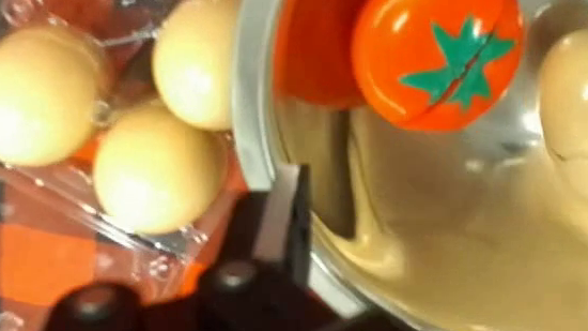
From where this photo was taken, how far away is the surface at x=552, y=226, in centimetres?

Somewhere near 28.2cm.

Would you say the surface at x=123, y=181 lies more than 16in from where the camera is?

No.

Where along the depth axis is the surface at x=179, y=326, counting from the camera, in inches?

The depth is 4.6in.

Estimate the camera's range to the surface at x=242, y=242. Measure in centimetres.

I'd estimate 13.1cm.

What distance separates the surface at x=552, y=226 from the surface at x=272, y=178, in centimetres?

It's about 11.0cm.

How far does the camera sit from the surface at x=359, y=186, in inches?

It's about 10.9in away.

